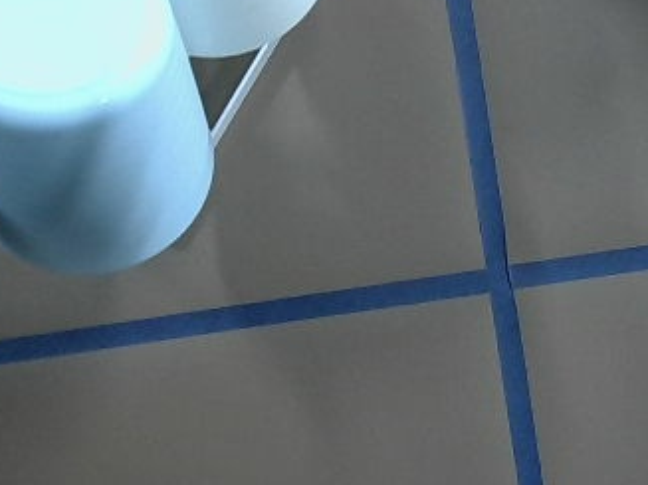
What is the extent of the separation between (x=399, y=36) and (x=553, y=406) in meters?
0.160

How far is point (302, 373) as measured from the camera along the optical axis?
0.374 m

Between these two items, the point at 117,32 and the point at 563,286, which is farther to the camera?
the point at 563,286

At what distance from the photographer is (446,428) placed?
1.212ft

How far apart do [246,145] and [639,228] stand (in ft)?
0.525

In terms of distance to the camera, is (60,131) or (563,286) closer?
(60,131)

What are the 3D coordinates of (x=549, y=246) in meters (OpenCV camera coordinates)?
(0.090, 0.002, 0.363)

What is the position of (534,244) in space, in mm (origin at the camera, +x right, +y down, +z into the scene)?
(84, 1, 363)

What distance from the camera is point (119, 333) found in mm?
379

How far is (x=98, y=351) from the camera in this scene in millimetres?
380

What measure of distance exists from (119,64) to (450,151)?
0.177 metres

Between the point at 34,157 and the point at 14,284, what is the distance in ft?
0.555

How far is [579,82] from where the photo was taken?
35.9 centimetres

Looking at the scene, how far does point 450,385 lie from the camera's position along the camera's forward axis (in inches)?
14.51

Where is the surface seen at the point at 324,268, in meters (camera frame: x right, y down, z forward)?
(0.000, 0.010, 0.371)

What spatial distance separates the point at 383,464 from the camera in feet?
1.221

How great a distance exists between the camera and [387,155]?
14.44 inches

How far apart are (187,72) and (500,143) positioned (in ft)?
0.522

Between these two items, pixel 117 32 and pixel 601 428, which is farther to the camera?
pixel 601 428

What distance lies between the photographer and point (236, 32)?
0.892ft

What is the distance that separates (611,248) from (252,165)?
0.147 meters
